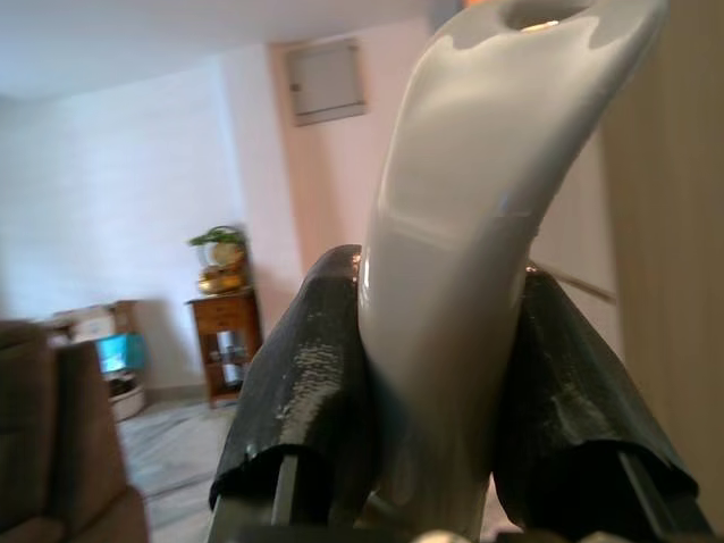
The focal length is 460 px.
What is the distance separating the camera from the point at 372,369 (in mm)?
61

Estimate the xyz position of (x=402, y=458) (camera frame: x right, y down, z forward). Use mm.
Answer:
(6, 26, 65)

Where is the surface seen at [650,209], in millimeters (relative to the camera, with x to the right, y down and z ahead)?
(526, -113, 826)

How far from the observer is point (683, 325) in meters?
0.833

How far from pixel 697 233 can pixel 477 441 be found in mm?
957

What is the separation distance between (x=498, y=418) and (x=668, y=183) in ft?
3.085

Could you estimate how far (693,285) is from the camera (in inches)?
32.42

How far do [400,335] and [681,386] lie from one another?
997mm

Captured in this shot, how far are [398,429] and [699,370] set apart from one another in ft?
3.266

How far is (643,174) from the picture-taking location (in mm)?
826

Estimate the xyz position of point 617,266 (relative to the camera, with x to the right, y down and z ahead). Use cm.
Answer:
(47.8, -1.0, 84.8)

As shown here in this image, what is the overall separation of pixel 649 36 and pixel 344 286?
5.6cm

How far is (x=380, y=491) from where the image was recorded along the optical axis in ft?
0.226

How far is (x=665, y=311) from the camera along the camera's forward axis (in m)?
0.837

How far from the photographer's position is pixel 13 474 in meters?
0.846

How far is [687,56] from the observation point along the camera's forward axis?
801 mm

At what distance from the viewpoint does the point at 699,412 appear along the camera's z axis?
0.836 metres

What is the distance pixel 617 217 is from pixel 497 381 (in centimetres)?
90.8
